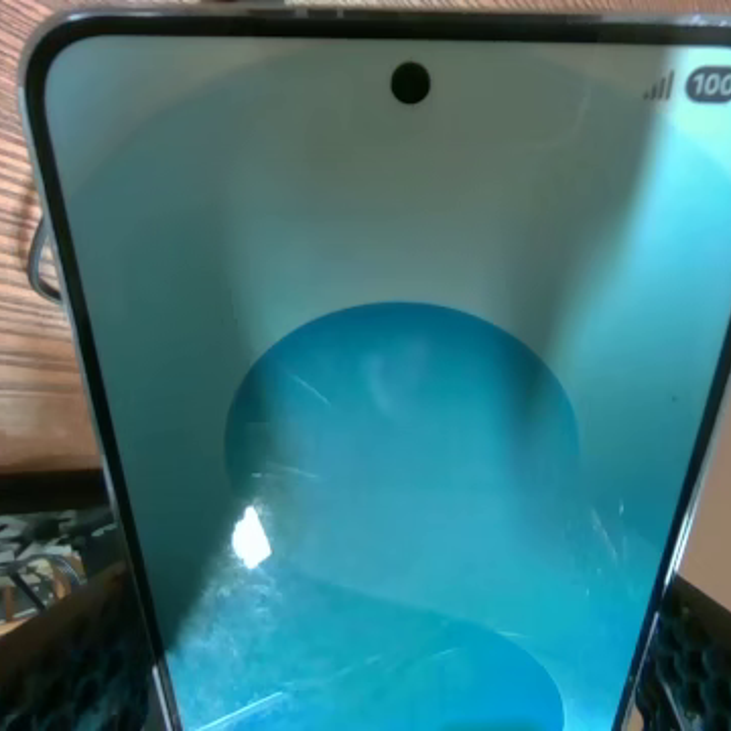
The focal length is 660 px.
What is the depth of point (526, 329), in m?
0.072
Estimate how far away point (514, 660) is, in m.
0.093
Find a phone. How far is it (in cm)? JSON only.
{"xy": [411, 216], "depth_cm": 6.7}
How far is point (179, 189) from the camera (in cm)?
6.6
